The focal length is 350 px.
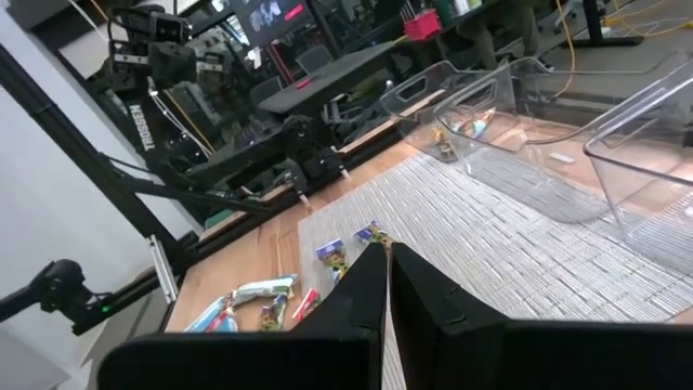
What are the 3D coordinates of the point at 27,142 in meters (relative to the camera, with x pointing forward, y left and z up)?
(2.521, 2.367, 0.384)

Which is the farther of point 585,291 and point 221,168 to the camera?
point 221,168

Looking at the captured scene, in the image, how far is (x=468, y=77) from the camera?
0.691m

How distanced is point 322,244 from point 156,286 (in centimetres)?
46.9

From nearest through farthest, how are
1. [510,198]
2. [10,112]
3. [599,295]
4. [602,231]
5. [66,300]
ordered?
[599,295]
[602,231]
[510,198]
[66,300]
[10,112]

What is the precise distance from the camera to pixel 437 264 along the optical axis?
1.340ft

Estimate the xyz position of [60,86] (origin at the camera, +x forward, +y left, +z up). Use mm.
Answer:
(2966, 2507, 935)

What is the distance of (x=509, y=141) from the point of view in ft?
1.832

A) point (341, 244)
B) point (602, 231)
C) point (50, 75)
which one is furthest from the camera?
point (50, 75)

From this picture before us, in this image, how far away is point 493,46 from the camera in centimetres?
305.5

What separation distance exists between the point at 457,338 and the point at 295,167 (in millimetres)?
795

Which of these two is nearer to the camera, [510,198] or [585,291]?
[585,291]

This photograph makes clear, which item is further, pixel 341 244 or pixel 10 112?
pixel 10 112

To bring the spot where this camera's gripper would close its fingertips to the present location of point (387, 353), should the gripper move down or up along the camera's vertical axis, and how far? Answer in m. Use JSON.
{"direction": "down", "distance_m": 0.137}

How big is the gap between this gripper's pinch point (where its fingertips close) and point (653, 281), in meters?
0.288

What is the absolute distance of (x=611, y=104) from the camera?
452mm

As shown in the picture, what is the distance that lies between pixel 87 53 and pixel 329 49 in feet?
8.963

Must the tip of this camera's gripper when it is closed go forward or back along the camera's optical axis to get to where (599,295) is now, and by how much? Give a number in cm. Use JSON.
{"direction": "forward", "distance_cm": 17.8}

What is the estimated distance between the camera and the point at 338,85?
44.69 inches

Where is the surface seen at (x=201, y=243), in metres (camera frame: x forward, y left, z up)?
(0.831, 0.358, -0.115)

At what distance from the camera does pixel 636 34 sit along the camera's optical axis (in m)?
2.589

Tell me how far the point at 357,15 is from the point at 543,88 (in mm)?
3333

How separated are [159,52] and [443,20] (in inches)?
86.93

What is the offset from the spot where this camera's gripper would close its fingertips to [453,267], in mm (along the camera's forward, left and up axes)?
(286, -104, -63)

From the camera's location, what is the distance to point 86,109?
10.192 feet

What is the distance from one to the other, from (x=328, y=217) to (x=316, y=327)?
60.1 centimetres

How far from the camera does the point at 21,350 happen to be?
240.0 cm
